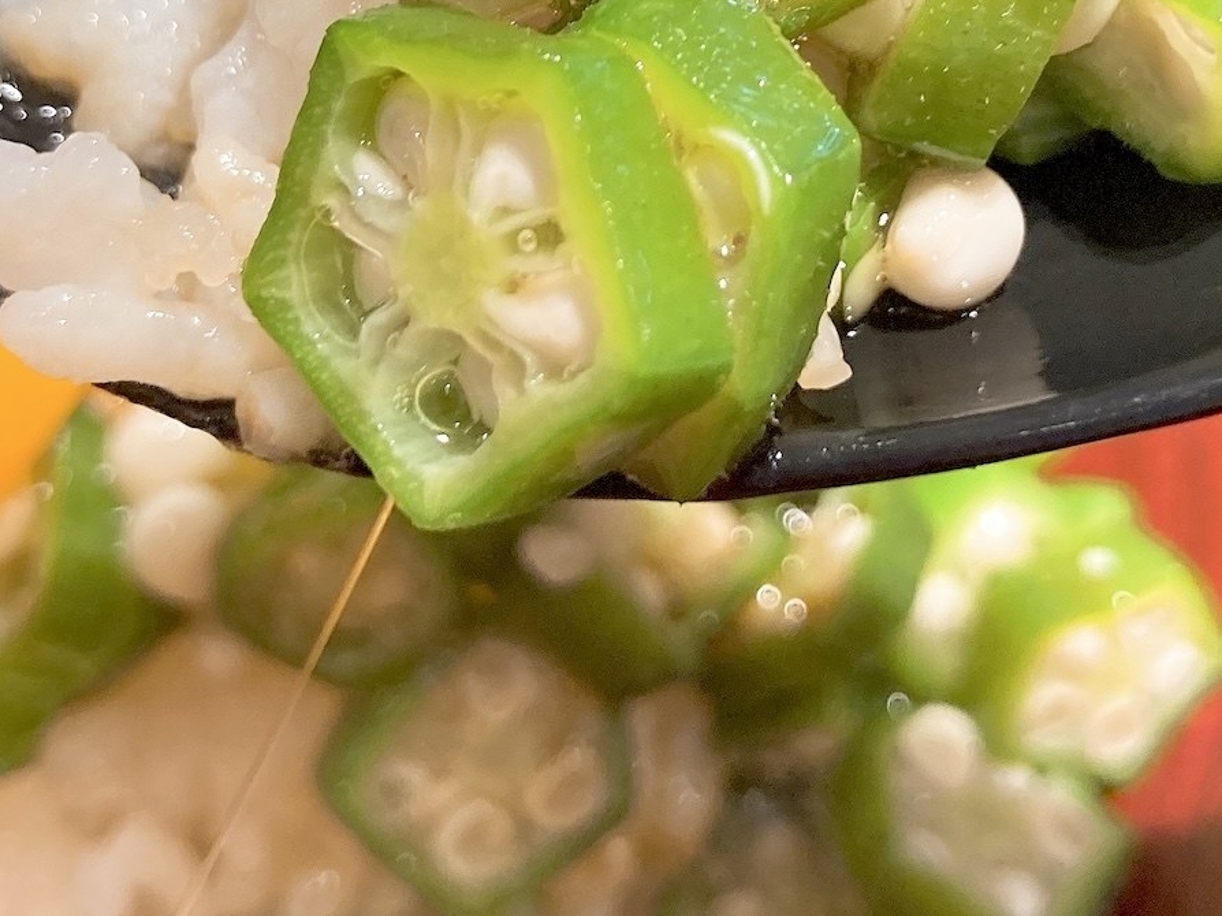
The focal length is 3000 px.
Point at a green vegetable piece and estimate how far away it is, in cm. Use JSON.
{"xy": [488, 263], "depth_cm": 9.8}
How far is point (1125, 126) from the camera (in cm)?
11.4
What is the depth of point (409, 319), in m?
0.099
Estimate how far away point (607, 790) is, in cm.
13.4
